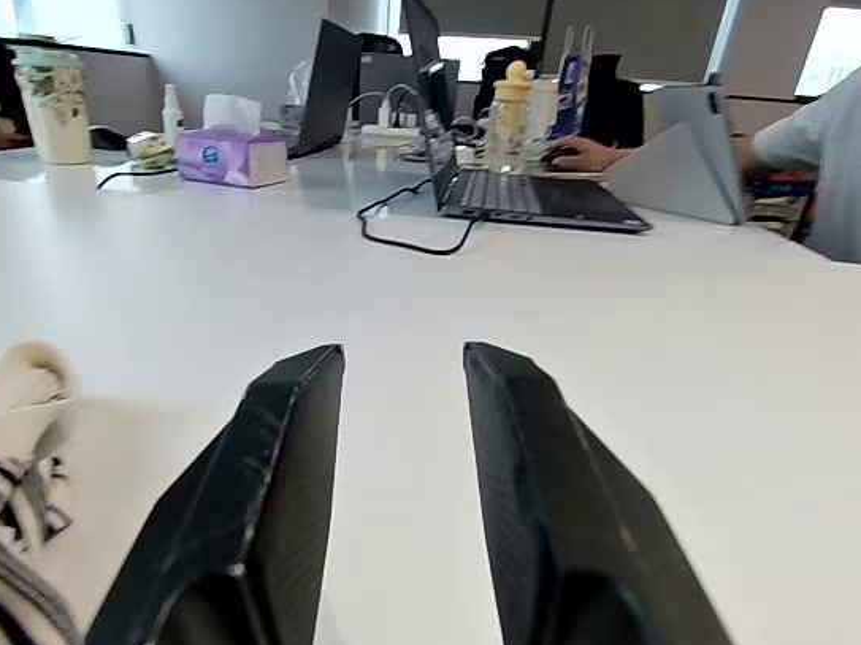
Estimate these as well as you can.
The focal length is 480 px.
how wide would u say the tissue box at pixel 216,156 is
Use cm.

about 7.4 cm

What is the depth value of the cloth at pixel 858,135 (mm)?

about 723 mm

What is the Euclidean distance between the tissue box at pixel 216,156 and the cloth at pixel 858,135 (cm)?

about 96.7 cm

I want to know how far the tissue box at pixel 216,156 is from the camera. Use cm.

about 70.9 cm

